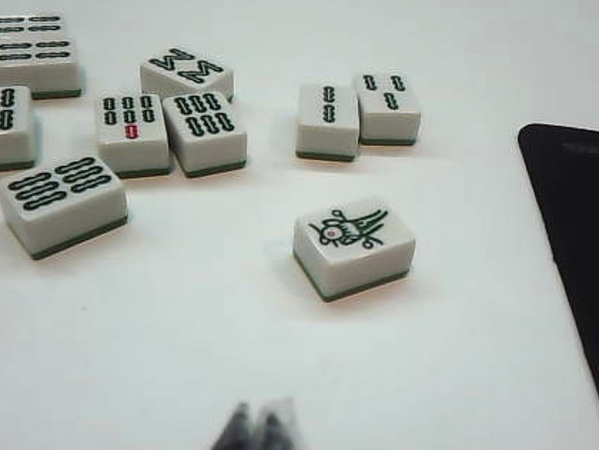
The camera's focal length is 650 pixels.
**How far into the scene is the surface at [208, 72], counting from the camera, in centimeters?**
36.1

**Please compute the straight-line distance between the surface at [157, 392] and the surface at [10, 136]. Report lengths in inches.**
5.9

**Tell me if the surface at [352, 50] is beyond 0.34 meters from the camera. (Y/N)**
Y

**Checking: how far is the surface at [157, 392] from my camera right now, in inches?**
9.3

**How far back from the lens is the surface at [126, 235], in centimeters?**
29.3

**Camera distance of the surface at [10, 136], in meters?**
0.306

